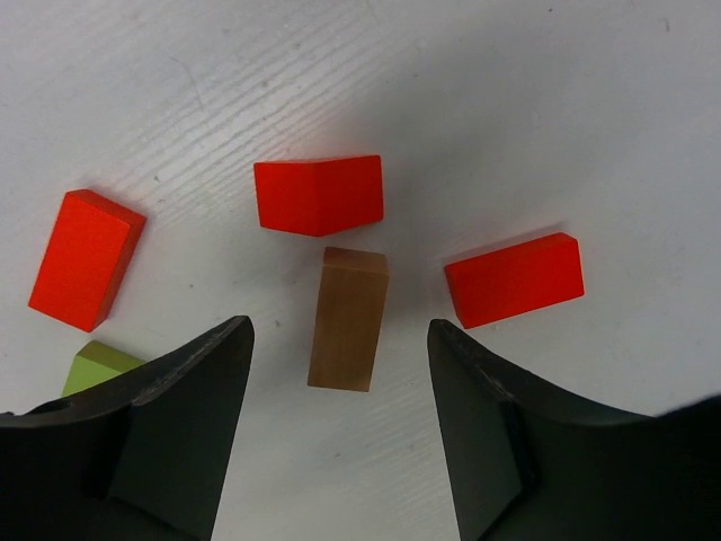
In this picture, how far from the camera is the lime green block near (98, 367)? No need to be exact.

18 centimetres

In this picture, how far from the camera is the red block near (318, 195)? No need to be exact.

15 centimetres

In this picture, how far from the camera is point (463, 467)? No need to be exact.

10 centimetres

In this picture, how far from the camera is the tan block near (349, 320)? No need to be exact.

16 centimetres

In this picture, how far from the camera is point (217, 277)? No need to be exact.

18 centimetres

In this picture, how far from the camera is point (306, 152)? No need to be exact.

16 centimetres

